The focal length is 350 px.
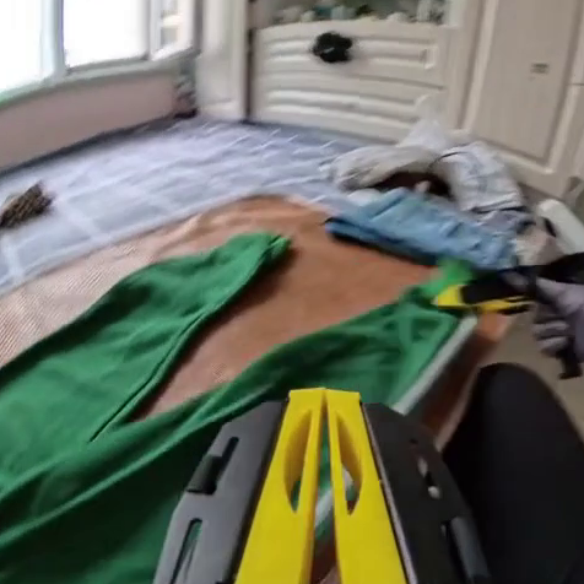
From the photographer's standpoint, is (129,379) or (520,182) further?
(520,182)

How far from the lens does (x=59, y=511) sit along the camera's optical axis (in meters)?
0.321

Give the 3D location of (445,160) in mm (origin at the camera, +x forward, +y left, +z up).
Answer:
(1704, -779, 737)

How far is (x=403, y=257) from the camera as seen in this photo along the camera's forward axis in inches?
42.92

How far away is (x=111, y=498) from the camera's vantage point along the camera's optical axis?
1.154 ft

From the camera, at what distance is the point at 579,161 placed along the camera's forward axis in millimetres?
1515

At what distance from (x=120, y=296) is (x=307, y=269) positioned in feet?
1.608

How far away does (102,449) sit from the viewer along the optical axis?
1.356ft

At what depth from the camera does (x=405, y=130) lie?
2192 mm

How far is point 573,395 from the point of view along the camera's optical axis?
168.9 centimetres

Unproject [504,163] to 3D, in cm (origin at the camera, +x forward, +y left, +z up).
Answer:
(176.5, -118.7, 82.1)

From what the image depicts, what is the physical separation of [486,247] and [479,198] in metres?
0.639

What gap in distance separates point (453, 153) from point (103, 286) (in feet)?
5.793

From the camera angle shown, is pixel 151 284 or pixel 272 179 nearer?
pixel 151 284

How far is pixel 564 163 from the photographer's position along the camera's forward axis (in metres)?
1.585

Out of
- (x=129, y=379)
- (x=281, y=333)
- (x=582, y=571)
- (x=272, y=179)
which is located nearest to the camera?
(x=582, y=571)

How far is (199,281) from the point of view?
2.803 feet

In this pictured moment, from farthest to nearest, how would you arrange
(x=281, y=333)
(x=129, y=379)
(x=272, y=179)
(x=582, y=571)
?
(x=272, y=179) → (x=281, y=333) → (x=129, y=379) → (x=582, y=571)

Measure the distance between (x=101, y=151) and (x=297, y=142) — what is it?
1.633 m

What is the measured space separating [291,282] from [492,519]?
0.705 m

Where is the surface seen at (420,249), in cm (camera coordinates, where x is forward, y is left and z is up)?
(106.3, -39.8, 14.7)

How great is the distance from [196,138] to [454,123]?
1957 millimetres

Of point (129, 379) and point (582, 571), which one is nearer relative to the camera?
point (582, 571)
